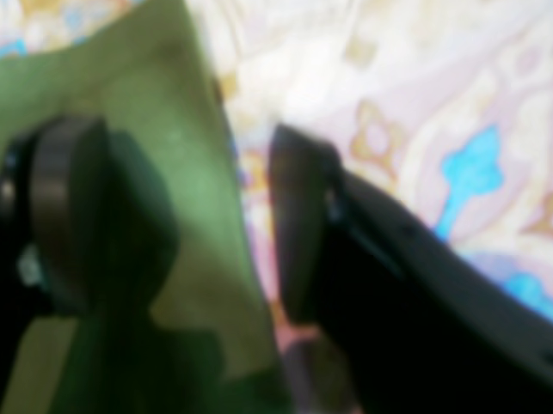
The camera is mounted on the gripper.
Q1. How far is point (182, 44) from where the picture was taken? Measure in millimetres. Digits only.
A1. 111

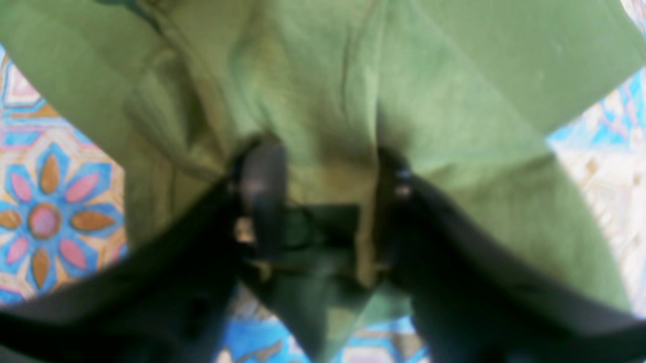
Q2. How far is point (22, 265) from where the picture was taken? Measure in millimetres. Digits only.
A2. 125

